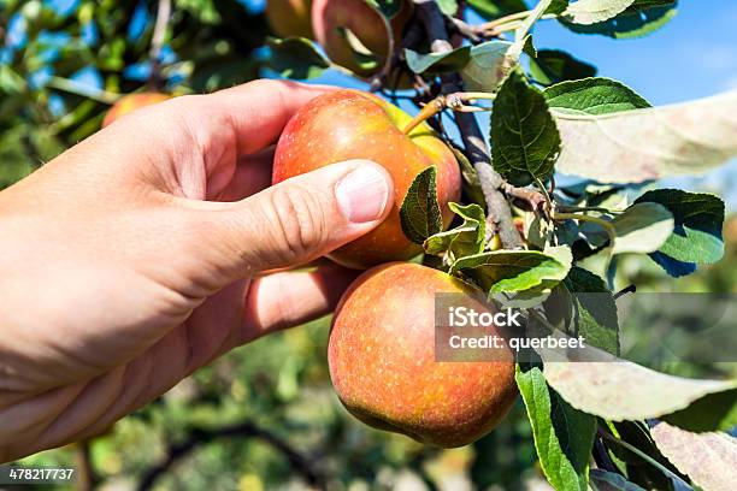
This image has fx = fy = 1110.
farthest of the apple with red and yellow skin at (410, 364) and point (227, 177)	point (227, 177)
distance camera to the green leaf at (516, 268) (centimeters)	38.2
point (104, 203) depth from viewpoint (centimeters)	41.7
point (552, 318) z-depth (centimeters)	41.0
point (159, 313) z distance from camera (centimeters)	42.7
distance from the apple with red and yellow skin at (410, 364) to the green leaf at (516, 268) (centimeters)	5.7
